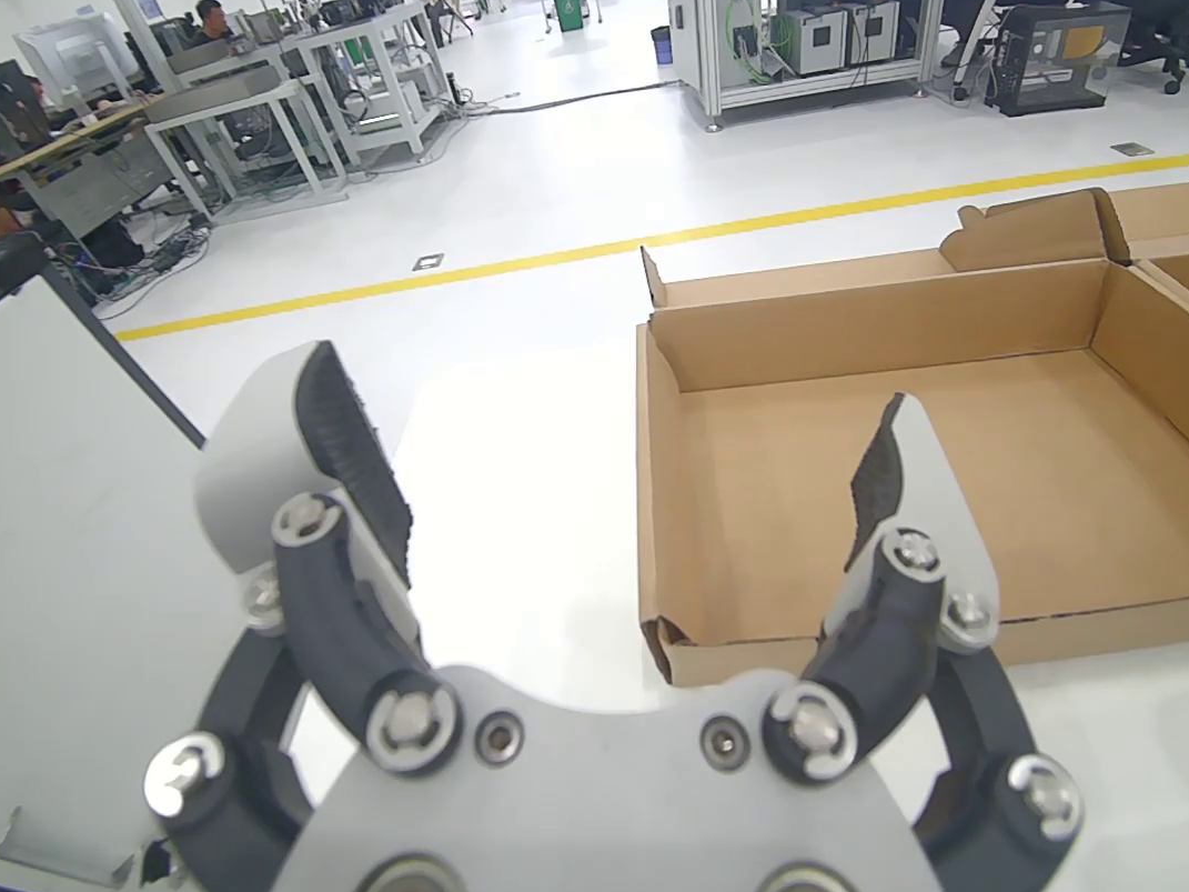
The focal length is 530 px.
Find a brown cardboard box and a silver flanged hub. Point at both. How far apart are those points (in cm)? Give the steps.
Brown cardboard box: at (1148, 485), depth ~ 27.2 cm
Silver flanged hub: at (187, 763), depth ~ 6.1 cm
Difference across the image ~ 34.8 cm
Depth difference = 27.2 - 6.1 = 21.1 cm
Total distance = sqrt(difference across the image**2 + depth difference**2) = sqrt(34.8**2 + 21.1**2) = 40.7 cm
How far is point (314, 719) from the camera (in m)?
0.263
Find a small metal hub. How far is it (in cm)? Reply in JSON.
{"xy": [1050, 791], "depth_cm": 5.7}
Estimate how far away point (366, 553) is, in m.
0.081
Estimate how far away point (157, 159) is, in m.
3.450
